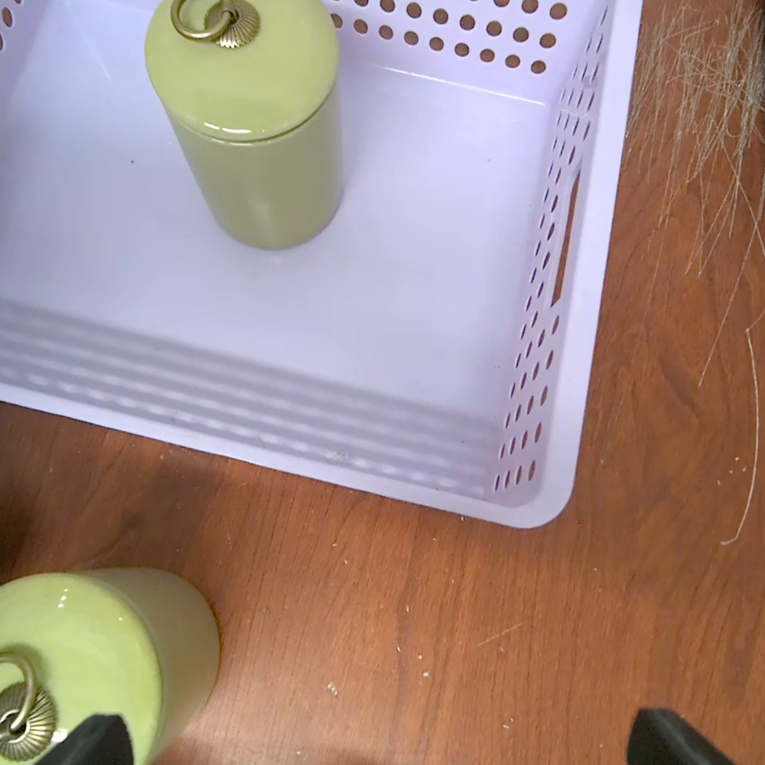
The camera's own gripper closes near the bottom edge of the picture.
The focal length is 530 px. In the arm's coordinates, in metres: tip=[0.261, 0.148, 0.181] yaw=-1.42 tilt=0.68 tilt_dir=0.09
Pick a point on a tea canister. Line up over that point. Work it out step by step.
Tea canister: pixel (65, 647)
Where the gripper would land: (371, 633)
Gap right in the image: about -0.100 m
Gap up in the image: about 0.005 m (measured in the arm's xy plane; from this camera angle, the point appears below the landing spot)
Image right, in the arm's axes = (cos(yaw), sin(yaw)) = (cos(-1.42), sin(-1.42)) = (0.150, -0.989)
Image up, in the arm's axes = (-sin(yaw), cos(yaw)) = (0.989, 0.150)
Move = gap right * image right + gap up * image up = -0.100 * (0.150, -0.989) + 0.005 * (0.989, 0.150) = (-0.010, 0.100) m
Target = tip + move = (0.261, 0.148) + (-0.010, 0.100) = (0.251, 0.248) m
Length of the move = sqrt((-0.010)^2 + 0.100^2) = 0.100 m
Already lined up (within 0.02 m)? 0.100 >= 0.02, so no
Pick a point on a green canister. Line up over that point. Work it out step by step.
Green canister: pixel (243, 46)
Where the gripper would land: (371, 633)
Gap right in the image: about -0.055 m
Gap up in the image: about 0.221 m
Image right, in the arm's axes = (cos(yaw), sin(yaw)) = (cos(-1.42), sin(-1.42)) = (0.150, -0.989)
Image up, in the arm's axes = (-sin(yaw), cos(yaw)) = (0.989, 0.150)
Move = gap right * image right + gap up * image up = -0.055 * (0.150, -0.989) + 0.221 * (0.989, 0.150) = (0.210, 0.088) m
Target = tip + move = (0.261, 0.148) + (0.210, 0.088) = (0.471, 0.236) m
Length of the move = sqrt(0.210^2 + 0.088^2) = 0.228 m
Already lined up (within 0.02 m)? 0.228 >= 0.02, so no
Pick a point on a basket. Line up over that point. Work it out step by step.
Basket: pixel (12, 259)
Where the gripper would land: (371, 633)
Gap right in the image: about -0.195 m
Gap up in the image: about 0.179 m
Image right, in the arm's axes = (cos(yaw), sin(yaw)) = (cos(-1.42), sin(-1.42)) = (0.150, -0.989)
Image up, in the arm's axes = (-sin(yaw), cos(yaw)) = (0.989, 0.150)
Move = gap right * image right + gap up * image up = -0.195 * (0.150, -0.989) + 0.179 * (0.989, 0.150) = (0.148, 0.220) m
Target = tip + move = (0.261, 0.148) + (0.148, 0.220) = (0.409, 0.368) m
Length of the move = sqrt(0.148^2 + 0.220^2) = 0.265 m
Already lined up (within 0.02 m)? 0.265 >= 0.02, so no
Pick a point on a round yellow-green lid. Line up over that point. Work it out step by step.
Round yellow-green lid: pixel (243, 92)
Where the gripper would land: (371, 633)
Gap right in the image: about -0.054 m
Gap up in the image: about 0.202 m
Image right, in the arm's axes = (cos(yaw), sin(yaw)) = (cos(-1.42), sin(-1.42)) = (0.150, -0.989)
Image up, in the arm's axes = (-sin(yaw), cos(yaw)) = (0.989, 0.150)
Move = gap right * image right + gap up * image up = -0.054 * (0.150, -0.989) + 0.202 * (0.989, 0.150) = (0.192, 0.084) m
Target = tip + move = (0.261, 0.148) + (0.192, 0.084) = (0.453, 0.232) m
Length of the move = sqrt(0.192^2 + 0.084^2) = 0.210 m
Already lined up (within 0.02 m)? 0.210 >= 0.02, so no
